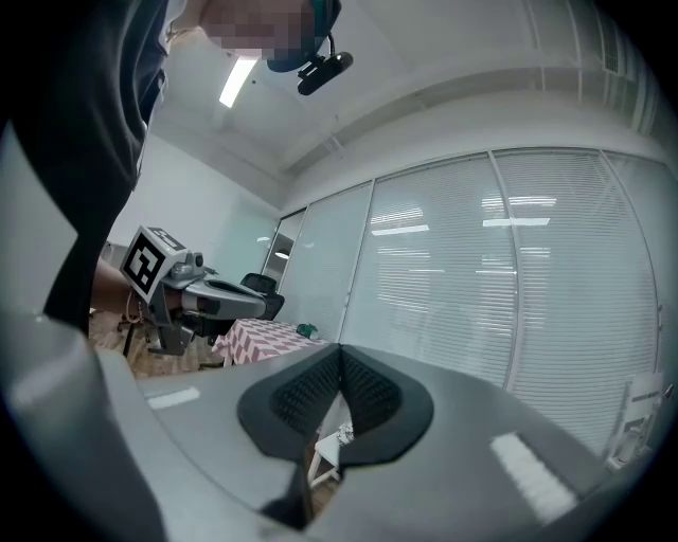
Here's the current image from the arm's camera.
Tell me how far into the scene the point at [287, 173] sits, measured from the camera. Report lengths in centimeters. Around 323.1 centimeters.
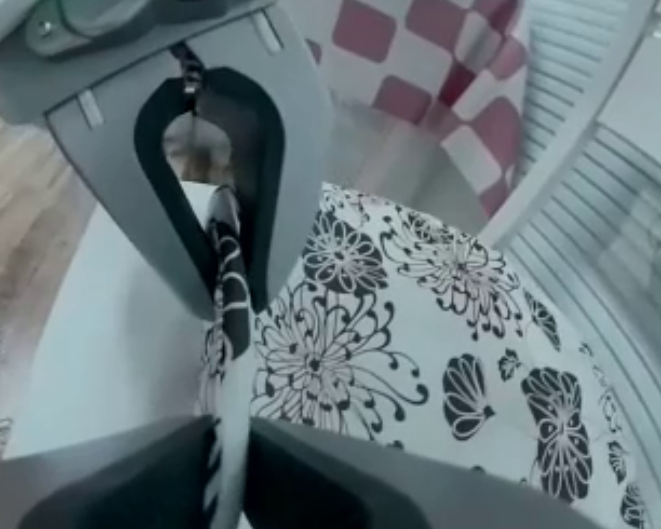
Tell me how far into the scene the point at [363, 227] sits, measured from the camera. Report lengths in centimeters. Around 30.4 centimeters.
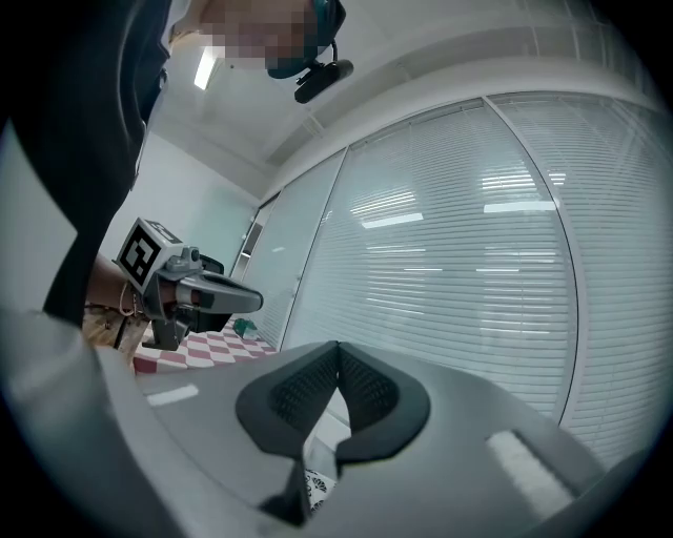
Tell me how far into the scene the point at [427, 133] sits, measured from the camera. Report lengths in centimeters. Around 70.4 centimeters.
